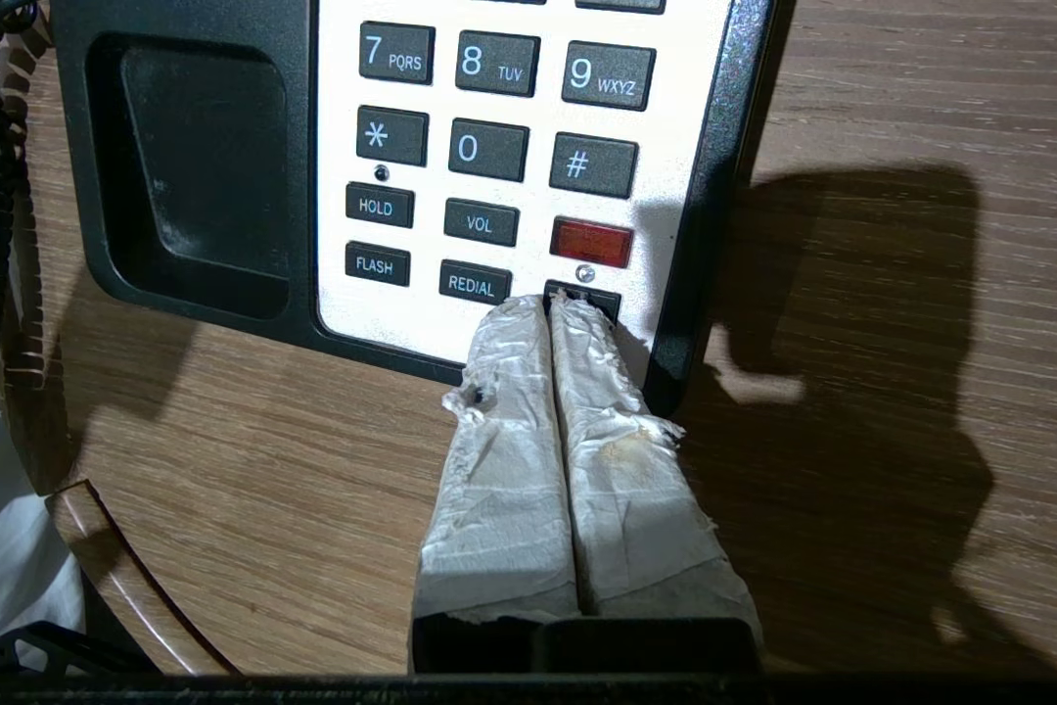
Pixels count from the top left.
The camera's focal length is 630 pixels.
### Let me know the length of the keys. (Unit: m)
0.014 m.

